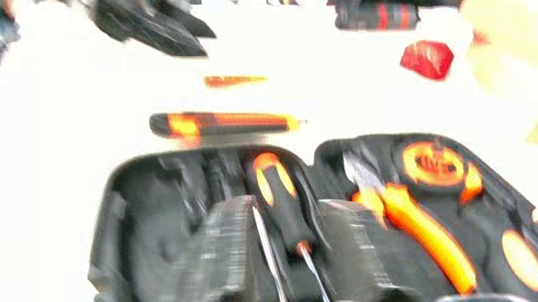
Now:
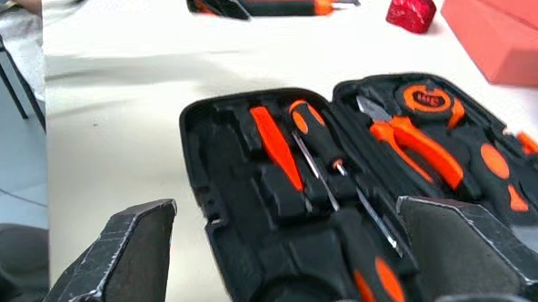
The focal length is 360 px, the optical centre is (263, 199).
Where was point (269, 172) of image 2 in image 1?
hidden
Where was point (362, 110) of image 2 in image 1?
[347, 173]
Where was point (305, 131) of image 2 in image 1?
[269, 201]
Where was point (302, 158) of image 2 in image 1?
[256, 238]
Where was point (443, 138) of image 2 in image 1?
[450, 220]
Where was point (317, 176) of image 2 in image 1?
[270, 266]
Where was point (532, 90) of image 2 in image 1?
out of view
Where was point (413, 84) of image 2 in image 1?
[416, 143]
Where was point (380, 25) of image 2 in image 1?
[391, 74]
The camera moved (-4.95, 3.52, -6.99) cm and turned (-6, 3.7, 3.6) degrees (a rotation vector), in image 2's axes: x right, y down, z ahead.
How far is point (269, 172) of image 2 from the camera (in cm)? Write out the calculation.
Same point in image 1: hidden, so can't triangulate
Depth by eye ≈ 27.8 cm
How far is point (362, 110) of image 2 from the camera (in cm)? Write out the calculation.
Same point in image 1: (347, 173)
Lens distortion: small
With the camera's turn undone = (347, 173) rotated by (6, -3.7, -3.6) degrees = (321, 131)
Disparity in x = 321 − 362 = -41 px
Pixels from centre = 321 − 263 = 58 px
Depth = (focal length × move right − pixels from centre × move ahead) ÷ disparity = (360 × (-4.95) − 58 × (-6.99)) ÷ (-41) = (-1782 − (-405.42)) ÷ (-41) = -1376.58 ÷ (-41) = 33.6 cm
